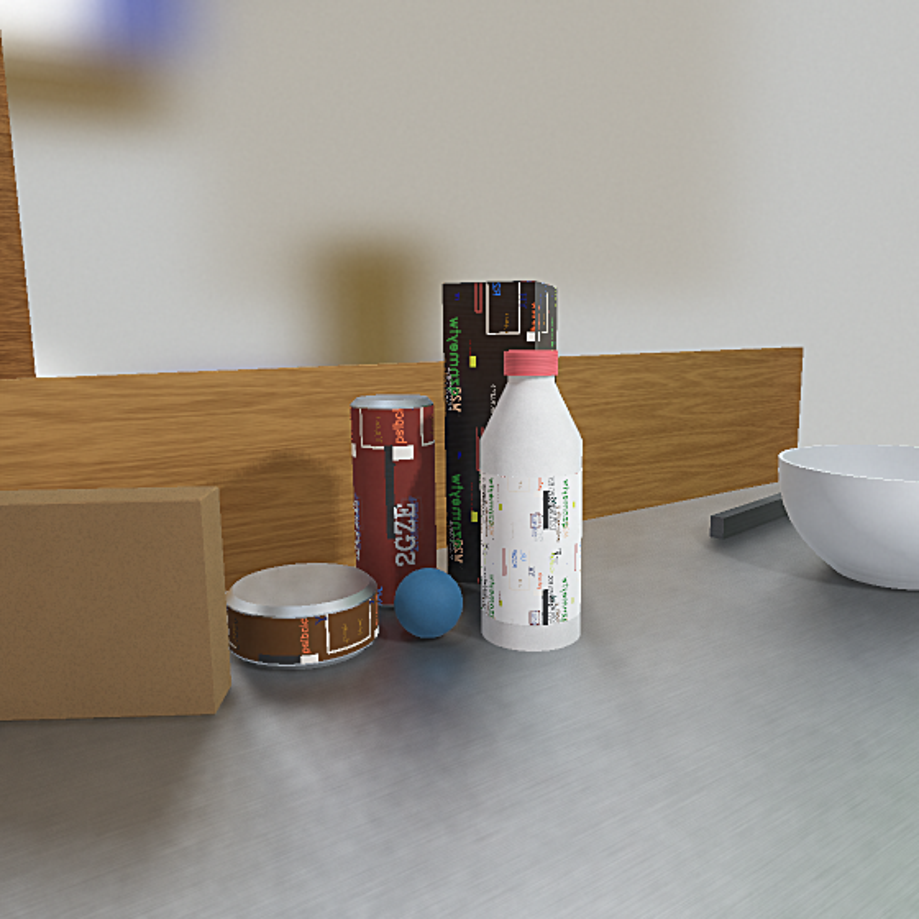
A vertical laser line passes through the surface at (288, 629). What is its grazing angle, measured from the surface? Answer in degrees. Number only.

0

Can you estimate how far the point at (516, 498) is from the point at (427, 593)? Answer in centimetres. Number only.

7.4

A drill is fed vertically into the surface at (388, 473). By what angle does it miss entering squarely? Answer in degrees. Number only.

90

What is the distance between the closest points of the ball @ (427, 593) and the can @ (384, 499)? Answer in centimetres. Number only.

2.2

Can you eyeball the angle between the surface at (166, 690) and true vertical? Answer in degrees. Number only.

0

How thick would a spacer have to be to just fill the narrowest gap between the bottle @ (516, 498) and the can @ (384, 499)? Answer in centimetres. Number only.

4.7

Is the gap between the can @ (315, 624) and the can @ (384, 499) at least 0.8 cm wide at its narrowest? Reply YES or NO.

YES

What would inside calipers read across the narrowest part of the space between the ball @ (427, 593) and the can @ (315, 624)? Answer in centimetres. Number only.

0.9

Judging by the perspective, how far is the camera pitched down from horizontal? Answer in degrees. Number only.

9

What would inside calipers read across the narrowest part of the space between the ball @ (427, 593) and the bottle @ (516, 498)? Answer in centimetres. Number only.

1.1

